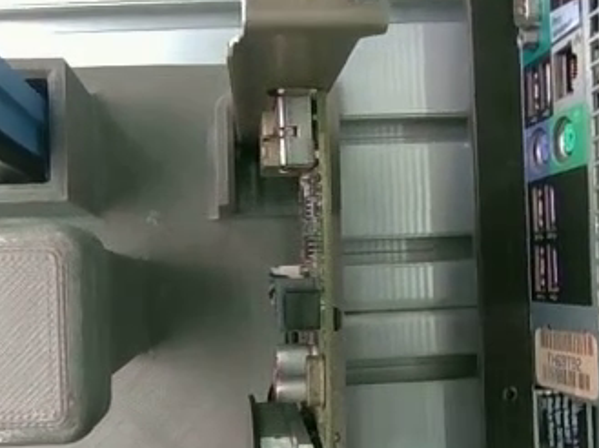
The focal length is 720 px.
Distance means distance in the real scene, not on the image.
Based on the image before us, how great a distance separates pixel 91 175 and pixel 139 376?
0.215 ft

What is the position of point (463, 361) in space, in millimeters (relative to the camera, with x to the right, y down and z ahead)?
(55, 47, 243)

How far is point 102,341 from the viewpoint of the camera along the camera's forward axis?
0.324 ft

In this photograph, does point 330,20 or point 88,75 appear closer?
point 330,20

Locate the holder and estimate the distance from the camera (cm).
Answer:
(168, 407), 22.7 cm

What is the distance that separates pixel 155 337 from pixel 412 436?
93 millimetres

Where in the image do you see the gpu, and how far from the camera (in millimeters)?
(303,317), 144 millimeters

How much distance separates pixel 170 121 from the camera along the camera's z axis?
9.26 inches

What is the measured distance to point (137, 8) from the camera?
0.243m

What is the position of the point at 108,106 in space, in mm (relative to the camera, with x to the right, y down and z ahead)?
(-62, -38, 234)

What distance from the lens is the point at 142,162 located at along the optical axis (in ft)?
0.765

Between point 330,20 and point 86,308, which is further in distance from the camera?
point 330,20

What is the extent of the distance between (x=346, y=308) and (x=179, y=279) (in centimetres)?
5.7

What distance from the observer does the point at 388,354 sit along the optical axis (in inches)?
9.51

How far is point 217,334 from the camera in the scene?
23.1 centimetres

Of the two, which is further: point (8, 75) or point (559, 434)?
point (559, 434)

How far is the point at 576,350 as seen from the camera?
0.656 feet

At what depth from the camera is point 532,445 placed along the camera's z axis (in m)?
0.225

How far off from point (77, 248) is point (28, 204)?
0.384 ft
